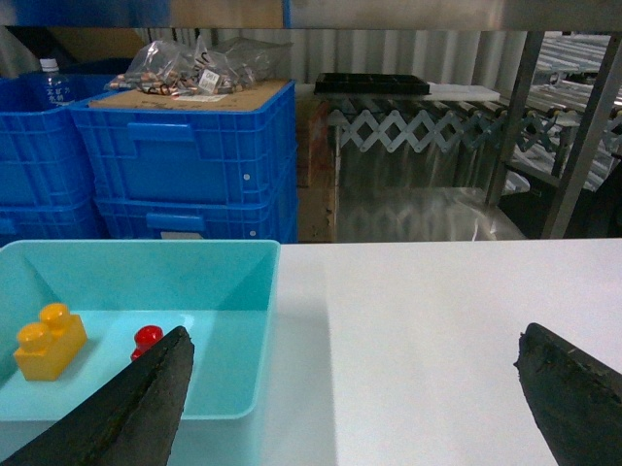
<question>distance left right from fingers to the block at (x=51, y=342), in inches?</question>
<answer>Left: 10.9 in</answer>
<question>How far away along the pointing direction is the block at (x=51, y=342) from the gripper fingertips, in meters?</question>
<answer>0.206 m</answer>
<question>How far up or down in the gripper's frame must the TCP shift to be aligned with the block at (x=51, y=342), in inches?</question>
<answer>Down: 8.3 in</answer>
